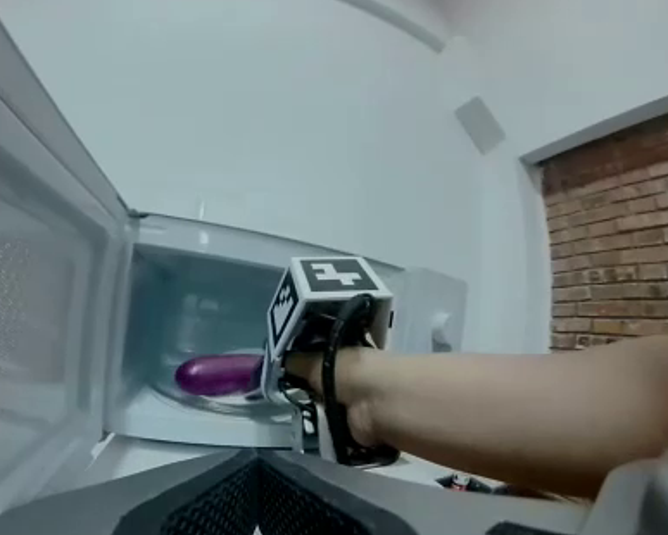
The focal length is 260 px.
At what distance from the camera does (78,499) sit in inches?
1.17

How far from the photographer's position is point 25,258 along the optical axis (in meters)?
0.07

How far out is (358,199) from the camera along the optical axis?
0.78 metres

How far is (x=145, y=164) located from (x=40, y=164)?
0.59m

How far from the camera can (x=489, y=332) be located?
993mm

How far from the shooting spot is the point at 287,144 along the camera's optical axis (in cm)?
71.6

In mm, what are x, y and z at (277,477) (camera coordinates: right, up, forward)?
(-16, -76, 75)

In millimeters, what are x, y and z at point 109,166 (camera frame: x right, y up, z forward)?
(-511, 279, 477)

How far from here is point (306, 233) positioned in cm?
67.9

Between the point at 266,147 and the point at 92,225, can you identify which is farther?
the point at 266,147

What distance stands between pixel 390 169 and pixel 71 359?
36.50 inches

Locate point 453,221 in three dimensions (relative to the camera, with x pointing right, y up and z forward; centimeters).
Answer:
(43.1, 17.1, 97.8)

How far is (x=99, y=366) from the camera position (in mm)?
153

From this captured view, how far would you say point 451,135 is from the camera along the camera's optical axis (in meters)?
1.11

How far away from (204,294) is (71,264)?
1.185ft

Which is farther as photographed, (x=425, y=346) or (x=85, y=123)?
(x=85, y=123)

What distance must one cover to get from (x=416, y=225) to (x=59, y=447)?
3.101ft

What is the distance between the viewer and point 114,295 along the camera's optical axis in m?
0.18

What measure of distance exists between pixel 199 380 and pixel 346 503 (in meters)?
0.24

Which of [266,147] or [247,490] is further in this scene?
[266,147]

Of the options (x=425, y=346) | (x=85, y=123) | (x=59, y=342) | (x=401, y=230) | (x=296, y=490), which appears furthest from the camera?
(x=401, y=230)

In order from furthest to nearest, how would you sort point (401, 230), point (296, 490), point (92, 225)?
point (401, 230)
point (92, 225)
point (296, 490)

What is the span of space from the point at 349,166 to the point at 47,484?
2.893 ft
